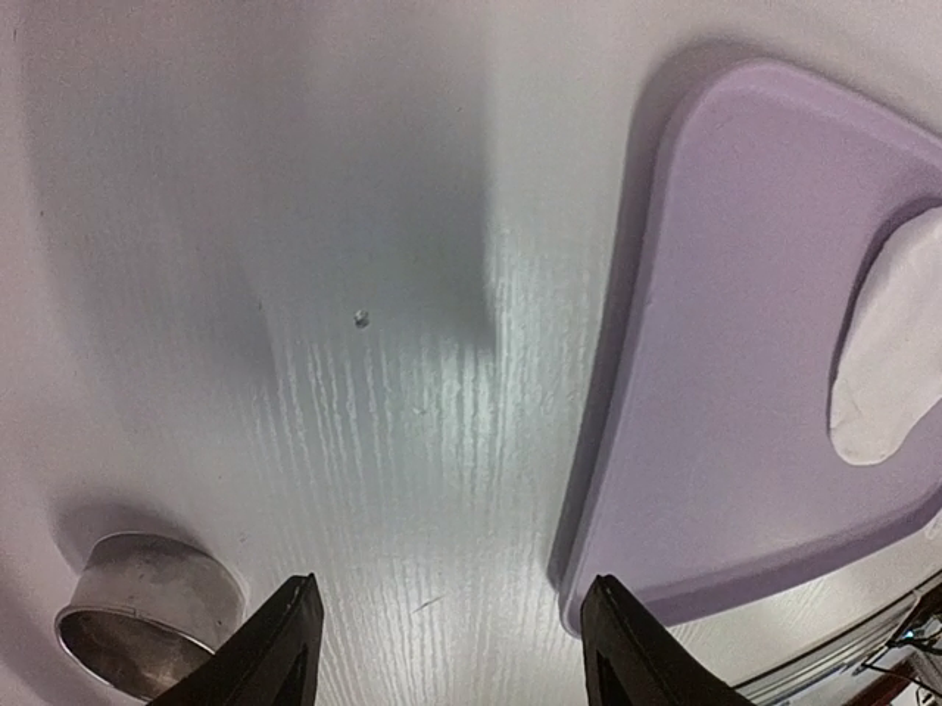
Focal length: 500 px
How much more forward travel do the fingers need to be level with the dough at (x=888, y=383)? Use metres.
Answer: 0.078 m.
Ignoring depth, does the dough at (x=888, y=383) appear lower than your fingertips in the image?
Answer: No.
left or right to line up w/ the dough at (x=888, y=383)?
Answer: Right.
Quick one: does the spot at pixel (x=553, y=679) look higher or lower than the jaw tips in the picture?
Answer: Lower.
